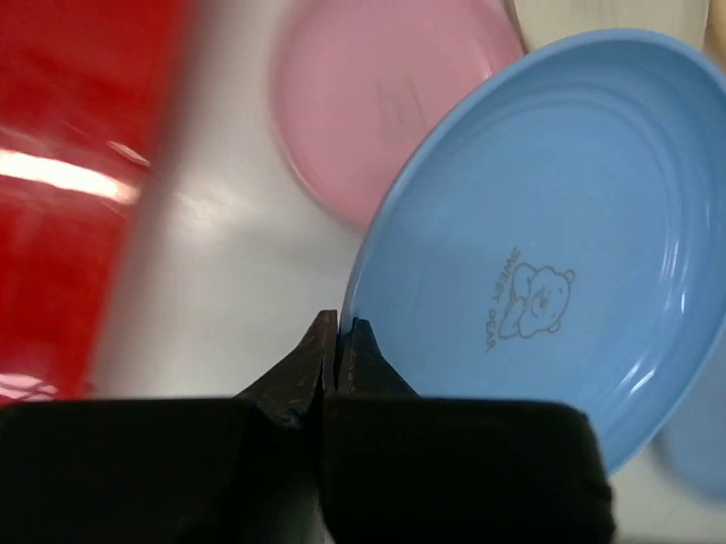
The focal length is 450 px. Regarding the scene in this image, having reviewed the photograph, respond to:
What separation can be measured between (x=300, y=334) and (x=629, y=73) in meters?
0.256

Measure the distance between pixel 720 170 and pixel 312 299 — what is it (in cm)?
24.7

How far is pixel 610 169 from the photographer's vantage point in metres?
0.167

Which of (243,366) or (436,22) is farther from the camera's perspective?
(436,22)

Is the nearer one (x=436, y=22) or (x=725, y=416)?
(x=436, y=22)

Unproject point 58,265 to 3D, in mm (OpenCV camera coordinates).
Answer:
(-195, -7, 282)

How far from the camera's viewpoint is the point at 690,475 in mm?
454

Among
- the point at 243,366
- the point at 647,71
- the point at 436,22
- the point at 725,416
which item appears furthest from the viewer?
the point at 725,416

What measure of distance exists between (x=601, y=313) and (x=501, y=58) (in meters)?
0.257

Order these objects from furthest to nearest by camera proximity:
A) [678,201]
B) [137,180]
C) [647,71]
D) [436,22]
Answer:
1. [436,22]
2. [137,180]
3. [678,201]
4. [647,71]

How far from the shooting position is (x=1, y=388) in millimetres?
278

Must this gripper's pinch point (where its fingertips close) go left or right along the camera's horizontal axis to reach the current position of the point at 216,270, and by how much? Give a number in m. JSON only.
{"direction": "left", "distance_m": 0.097}

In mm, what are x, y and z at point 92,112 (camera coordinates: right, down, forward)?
(-173, -105, 282)

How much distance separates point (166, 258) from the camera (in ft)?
0.991

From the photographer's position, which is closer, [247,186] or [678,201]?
[678,201]

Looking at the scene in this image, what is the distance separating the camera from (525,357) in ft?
0.611

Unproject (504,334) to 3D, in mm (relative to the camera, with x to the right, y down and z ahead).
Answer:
(56, 23, 178)

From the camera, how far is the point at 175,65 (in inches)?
11.60

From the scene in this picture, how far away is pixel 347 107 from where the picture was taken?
0.330m

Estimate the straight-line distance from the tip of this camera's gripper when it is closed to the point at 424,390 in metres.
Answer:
0.043

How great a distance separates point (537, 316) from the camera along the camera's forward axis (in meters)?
0.182

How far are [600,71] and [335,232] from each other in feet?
0.716

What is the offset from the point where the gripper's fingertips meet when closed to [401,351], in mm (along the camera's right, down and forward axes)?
(19, 10, 7)

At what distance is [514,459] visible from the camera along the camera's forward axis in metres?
0.032

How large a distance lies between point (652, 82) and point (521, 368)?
116 millimetres

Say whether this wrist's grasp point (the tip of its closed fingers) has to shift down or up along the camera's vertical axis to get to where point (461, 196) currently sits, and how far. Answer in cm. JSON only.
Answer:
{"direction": "up", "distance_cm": 4.3}

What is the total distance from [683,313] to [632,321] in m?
0.024
